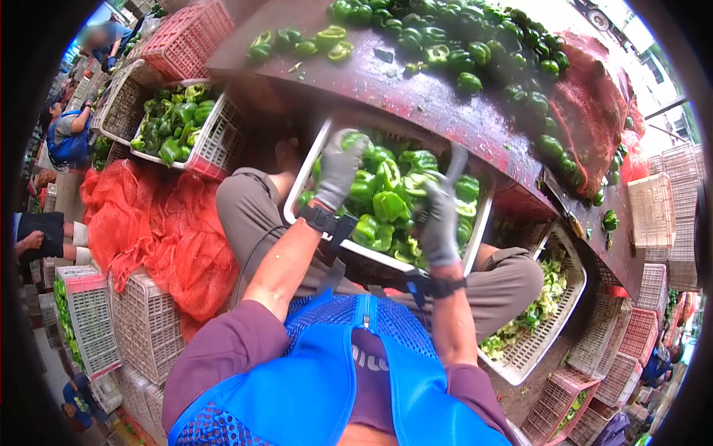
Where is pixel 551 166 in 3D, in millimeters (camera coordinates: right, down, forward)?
(585, -223, 513)

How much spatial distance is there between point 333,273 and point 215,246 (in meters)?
0.605

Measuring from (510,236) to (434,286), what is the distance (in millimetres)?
644

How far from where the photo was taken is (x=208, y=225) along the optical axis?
0.759 metres

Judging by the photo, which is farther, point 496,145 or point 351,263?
point 351,263

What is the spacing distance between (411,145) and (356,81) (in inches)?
9.17

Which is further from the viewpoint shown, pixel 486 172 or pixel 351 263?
pixel 351 263

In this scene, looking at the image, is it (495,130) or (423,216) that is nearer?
(423,216)

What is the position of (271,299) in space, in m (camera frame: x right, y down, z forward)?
(-0.147, 0.098, 0.330)

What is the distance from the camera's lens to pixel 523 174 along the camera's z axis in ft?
1.663

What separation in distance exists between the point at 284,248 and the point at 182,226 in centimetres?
75.0

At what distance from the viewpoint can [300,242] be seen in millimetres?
367

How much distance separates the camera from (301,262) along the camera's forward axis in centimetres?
37.6

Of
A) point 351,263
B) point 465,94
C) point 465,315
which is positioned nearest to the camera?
point 465,315

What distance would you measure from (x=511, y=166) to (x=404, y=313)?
49.4cm

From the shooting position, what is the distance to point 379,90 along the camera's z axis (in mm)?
508

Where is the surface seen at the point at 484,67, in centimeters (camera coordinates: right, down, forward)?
(35.2, -50.0, 46.5)

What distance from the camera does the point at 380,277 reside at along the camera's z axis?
84.5 centimetres

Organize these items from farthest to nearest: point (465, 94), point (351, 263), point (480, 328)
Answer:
point (351, 263), point (465, 94), point (480, 328)

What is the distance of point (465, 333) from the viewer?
13.33 inches

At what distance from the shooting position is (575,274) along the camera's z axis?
0.616 metres

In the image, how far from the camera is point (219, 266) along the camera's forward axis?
0.764 meters

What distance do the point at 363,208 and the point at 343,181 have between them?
0.249 meters
